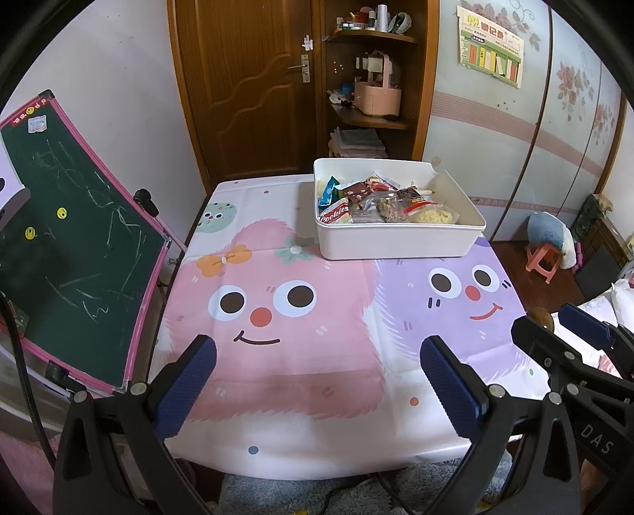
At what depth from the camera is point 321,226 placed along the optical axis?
363mm

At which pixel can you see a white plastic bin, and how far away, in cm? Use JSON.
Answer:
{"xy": [400, 241], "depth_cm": 38.7}

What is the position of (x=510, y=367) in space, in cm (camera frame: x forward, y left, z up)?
(27.2, -31.2, -15.8)

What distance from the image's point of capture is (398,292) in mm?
380

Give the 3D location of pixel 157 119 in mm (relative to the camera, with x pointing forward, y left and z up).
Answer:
(918, 843, 797)

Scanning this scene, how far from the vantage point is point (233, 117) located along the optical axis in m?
1.289

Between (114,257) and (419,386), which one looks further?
(114,257)

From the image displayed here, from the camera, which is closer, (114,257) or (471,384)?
(471,384)

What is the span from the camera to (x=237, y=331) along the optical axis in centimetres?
34.5

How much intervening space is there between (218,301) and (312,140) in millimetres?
1427

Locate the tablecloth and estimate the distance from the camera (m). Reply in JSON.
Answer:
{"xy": [301, 317], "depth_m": 0.359}

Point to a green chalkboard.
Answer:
(67, 238)

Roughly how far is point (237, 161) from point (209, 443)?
1.688m

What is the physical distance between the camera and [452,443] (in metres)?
0.218

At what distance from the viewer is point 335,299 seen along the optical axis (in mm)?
377

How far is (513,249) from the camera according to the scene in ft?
4.510

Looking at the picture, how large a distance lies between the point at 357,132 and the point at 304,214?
3.537 feet

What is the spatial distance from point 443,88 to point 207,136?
1.434 metres

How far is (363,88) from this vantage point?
0.867m

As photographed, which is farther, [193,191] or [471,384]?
[193,191]
